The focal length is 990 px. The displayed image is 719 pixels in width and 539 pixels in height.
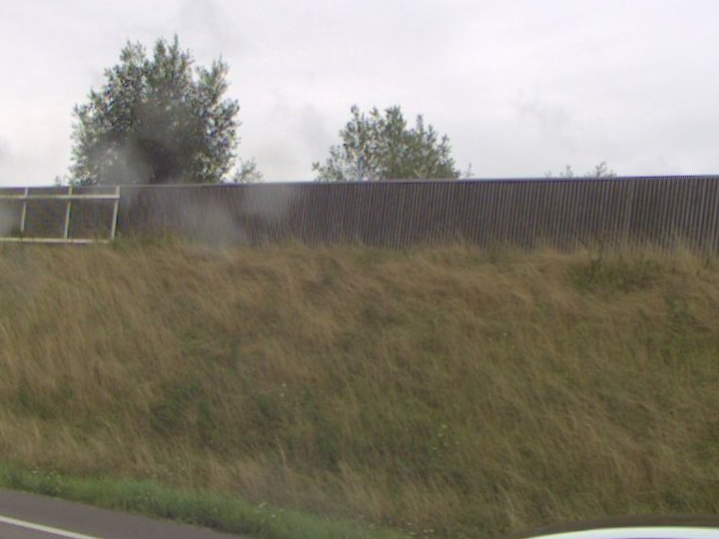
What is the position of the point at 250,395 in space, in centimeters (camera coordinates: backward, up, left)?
(-2034, -251, 230)

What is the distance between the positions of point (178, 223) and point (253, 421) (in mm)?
12478

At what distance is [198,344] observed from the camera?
23283mm

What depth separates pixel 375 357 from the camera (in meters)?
21.4

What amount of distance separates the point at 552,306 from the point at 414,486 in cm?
637

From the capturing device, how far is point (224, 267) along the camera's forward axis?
26.9 meters

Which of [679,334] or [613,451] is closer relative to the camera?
[613,451]

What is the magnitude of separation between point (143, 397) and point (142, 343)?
118 inches

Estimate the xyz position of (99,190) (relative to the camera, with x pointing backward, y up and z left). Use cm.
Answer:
(-3269, 253, 865)

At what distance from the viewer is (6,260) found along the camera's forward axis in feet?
101

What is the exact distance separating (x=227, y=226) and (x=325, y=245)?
16.9 ft

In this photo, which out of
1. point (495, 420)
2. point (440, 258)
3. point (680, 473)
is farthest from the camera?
point (440, 258)

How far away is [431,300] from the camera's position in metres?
23.1

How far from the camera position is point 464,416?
19.1 metres

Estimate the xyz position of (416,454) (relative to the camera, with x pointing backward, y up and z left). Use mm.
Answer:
(-18046, -3277, -1052)

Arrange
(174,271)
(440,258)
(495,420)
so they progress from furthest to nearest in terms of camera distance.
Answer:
(174,271), (440,258), (495,420)

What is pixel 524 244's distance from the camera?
26.0 metres

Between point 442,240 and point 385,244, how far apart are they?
64.7 inches

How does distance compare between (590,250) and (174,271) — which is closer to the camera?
(590,250)

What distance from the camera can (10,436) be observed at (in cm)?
2073

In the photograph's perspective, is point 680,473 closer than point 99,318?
Yes

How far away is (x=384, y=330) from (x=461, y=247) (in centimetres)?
440

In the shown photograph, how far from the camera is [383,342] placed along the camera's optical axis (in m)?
21.5
